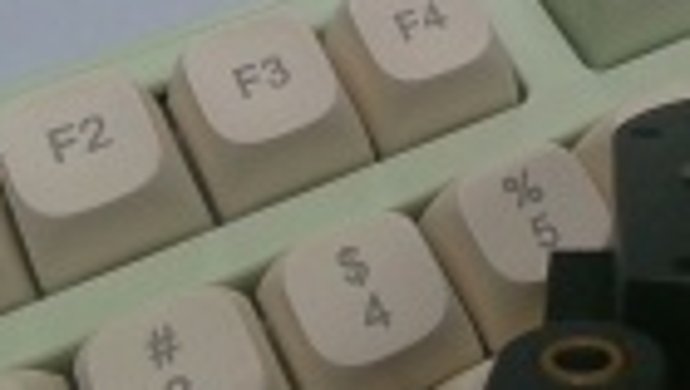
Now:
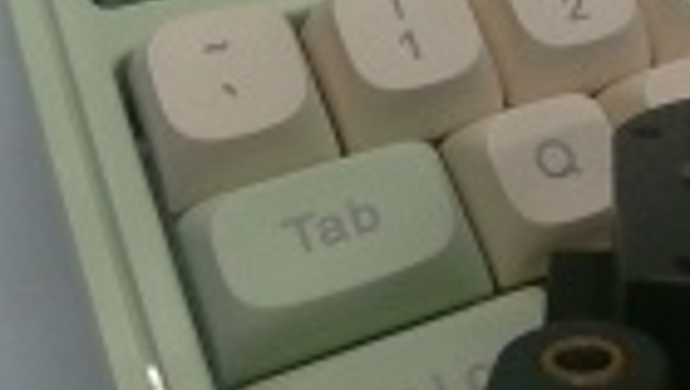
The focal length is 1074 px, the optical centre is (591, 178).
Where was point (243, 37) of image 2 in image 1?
out of view
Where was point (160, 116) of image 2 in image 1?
out of view
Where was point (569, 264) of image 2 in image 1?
on the gripper
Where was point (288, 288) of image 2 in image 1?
out of view
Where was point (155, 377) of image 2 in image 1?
out of view
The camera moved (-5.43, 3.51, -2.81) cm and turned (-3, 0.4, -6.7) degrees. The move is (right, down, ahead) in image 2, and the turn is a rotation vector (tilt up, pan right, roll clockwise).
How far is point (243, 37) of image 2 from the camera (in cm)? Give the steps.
Match in image 1: out of view, so can't triangulate
Depth ≈ 10.8 cm
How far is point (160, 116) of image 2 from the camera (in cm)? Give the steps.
Match in image 1: out of view, so can't triangulate
Depth ≈ 10.4 cm
